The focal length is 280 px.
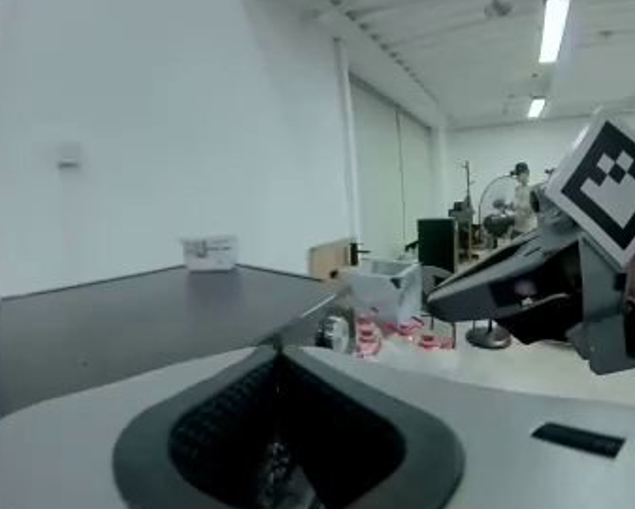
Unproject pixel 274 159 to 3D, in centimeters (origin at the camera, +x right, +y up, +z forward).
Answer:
(-24.4, 54.8, 155.8)

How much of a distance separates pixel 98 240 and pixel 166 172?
39.7cm

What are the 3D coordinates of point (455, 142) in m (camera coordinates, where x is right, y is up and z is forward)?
(2.474, 1.881, 4.602)

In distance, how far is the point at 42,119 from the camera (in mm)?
622

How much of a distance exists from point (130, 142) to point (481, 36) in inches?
125.90

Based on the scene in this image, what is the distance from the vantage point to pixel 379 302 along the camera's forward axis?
187.3 centimetres

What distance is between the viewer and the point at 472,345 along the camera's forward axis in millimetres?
2319

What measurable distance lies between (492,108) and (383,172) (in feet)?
8.550

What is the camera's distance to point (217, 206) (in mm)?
1285

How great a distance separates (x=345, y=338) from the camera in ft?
1.638

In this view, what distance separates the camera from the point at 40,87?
58.5 centimetres

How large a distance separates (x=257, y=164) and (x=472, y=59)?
297.7 cm

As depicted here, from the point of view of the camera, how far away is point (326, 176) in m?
2.013

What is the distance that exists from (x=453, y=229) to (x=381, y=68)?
185.1 centimetres

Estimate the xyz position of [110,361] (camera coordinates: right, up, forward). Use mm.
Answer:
(-229, -131, 269)

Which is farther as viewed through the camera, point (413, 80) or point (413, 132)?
point (413, 132)

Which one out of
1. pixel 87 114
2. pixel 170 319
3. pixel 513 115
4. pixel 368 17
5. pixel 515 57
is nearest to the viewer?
pixel 170 319

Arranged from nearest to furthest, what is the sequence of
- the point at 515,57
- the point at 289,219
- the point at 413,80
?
the point at 289,219, the point at 515,57, the point at 413,80

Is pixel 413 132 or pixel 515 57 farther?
pixel 413 132

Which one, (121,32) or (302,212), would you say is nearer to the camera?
(121,32)

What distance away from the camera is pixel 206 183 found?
3.992 feet

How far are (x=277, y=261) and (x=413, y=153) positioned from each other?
3.264 metres

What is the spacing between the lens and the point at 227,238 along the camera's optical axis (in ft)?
2.222
